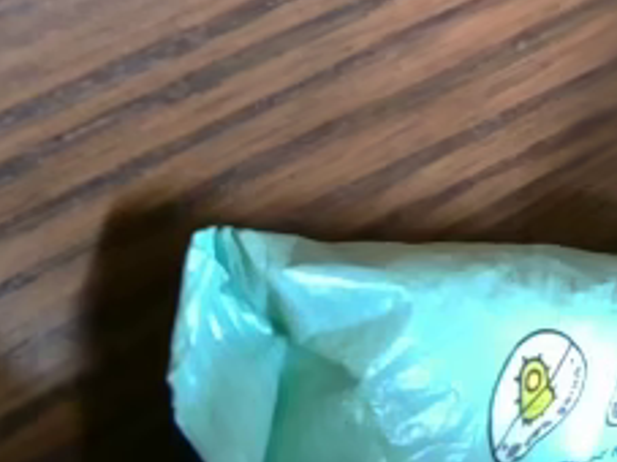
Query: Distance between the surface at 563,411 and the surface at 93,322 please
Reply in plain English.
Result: The actual distance between the surface at 563,411 and the surface at 93,322 is close to 48 millimeters.
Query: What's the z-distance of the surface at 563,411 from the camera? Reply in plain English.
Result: The estimated depth of the surface at 563,411 from the camera is 90 millimeters.
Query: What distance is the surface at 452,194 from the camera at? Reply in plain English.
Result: The surface at 452,194 appears at a camera distance of 92 millimeters.
